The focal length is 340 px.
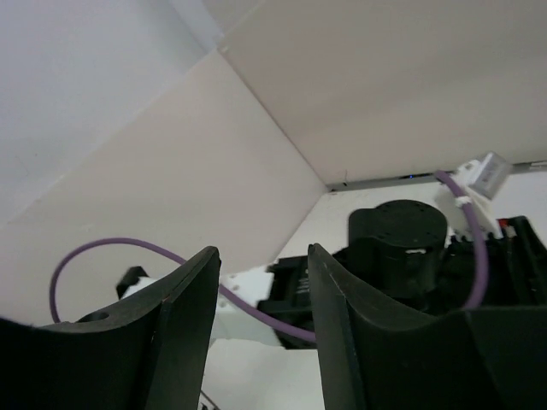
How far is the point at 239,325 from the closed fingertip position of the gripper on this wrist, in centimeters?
18.2

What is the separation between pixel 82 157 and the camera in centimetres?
79.0

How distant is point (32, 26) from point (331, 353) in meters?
0.952

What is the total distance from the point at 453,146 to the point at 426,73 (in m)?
0.190

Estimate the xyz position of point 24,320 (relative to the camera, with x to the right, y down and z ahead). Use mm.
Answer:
(-526, 237, 700)

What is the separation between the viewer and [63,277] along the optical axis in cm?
73.7

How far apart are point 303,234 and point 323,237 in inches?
3.83

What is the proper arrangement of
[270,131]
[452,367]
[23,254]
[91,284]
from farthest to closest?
[270,131]
[91,284]
[23,254]
[452,367]

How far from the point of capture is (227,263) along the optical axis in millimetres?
969

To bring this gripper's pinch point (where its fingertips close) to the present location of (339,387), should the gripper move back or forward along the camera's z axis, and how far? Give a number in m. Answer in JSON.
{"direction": "back", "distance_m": 0.068}

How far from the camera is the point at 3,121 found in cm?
70.3

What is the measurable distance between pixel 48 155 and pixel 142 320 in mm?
843

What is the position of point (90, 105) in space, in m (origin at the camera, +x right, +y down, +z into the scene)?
(-0.441, -0.244, 0.797)

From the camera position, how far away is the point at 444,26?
608 mm

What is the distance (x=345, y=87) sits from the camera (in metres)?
0.829

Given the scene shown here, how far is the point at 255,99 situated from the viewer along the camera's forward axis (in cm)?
102.7

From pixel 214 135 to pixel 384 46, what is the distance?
0.489 metres

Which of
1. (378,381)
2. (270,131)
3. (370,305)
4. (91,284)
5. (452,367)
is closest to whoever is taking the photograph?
(452,367)

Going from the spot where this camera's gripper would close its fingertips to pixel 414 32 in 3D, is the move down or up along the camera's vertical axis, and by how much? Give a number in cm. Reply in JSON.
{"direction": "up", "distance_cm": 35.8}

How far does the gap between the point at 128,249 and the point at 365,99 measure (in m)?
0.681

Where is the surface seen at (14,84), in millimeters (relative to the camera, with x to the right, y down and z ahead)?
(-559, -263, 715)

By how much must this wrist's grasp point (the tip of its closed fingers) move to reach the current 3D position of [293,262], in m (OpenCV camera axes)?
(0.022, 0.032, 0.169)

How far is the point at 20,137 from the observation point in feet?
2.359

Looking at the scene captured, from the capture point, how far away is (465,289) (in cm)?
26.6

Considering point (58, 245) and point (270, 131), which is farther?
point (270, 131)

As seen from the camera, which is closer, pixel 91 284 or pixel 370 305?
pixel 370 305

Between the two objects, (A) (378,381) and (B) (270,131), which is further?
(B) (270,131)
